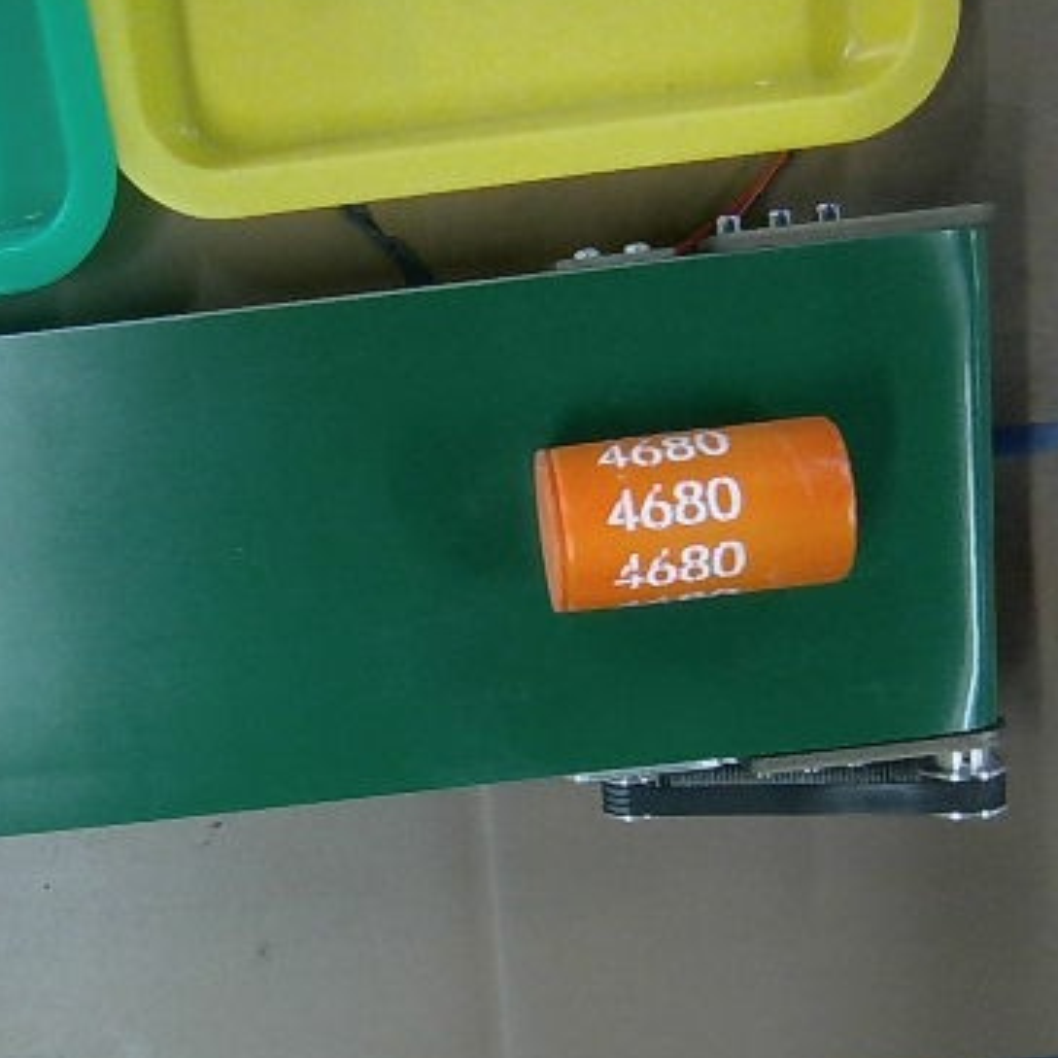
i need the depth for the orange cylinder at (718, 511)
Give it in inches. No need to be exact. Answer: approx. 14 inches
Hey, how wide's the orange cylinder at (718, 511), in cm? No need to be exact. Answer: approx. 5 centimetres
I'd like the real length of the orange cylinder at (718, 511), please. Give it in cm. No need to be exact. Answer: approx. 9 centimetres
